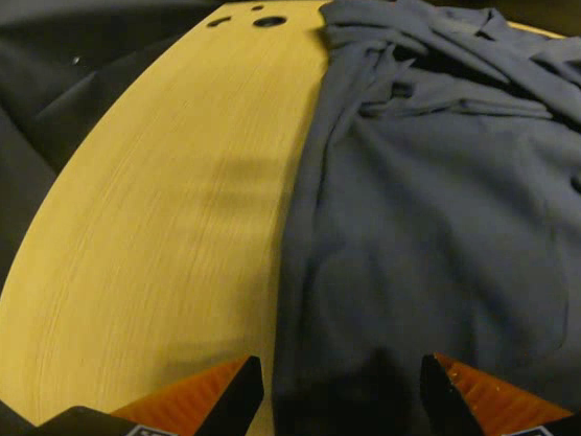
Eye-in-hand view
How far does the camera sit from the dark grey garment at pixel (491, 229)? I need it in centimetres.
about 19.1 cm
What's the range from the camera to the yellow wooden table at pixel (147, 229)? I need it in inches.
about 9.5 in
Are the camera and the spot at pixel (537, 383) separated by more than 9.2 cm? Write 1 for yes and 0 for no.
1
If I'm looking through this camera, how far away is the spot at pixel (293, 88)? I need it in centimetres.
about 32.1 cm
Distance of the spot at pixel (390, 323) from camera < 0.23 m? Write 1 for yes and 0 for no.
1
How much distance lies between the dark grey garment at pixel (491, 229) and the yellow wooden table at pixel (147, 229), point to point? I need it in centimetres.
about 24.7 cm
